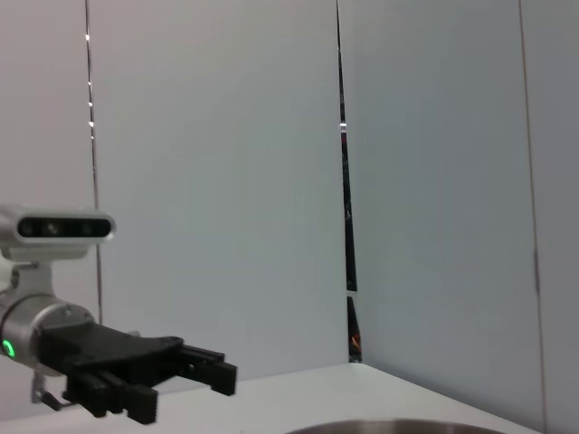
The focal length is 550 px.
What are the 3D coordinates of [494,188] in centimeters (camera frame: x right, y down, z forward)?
(23.7, -3.6, 65.7)

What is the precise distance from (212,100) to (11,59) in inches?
10.74

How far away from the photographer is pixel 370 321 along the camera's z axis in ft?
3.022

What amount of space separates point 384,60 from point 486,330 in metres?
0.420

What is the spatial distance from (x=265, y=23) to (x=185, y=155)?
25.2 centimetres

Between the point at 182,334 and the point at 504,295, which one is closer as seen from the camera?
the point at 504,295

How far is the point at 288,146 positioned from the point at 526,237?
1.354 feet

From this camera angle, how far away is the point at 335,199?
0.938 metres

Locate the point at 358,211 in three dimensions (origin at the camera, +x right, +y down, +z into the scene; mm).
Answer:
(107, -12, 926)

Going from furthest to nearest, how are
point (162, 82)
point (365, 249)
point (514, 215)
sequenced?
1. point (365, 249)
2. point (162, 82)
3. point (514, 215)

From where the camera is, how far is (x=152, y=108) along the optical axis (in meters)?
0.803

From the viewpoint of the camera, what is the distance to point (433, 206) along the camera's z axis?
2.478 feet

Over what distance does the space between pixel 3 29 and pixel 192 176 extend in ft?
1.020

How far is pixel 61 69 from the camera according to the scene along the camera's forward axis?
75.0 cm

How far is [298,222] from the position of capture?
0.907m

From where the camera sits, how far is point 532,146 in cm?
60.4

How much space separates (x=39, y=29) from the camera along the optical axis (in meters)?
0.740

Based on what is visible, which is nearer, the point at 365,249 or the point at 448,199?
the point at 448,199

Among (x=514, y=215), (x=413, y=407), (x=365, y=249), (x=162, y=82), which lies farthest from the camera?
(x=365, y=249)

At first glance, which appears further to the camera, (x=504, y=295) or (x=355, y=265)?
(x=355, y=265)

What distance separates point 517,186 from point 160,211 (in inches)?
19.20

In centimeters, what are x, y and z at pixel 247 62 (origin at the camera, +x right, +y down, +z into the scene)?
(-7.6, -24.6, 86.7)

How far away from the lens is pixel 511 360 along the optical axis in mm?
655
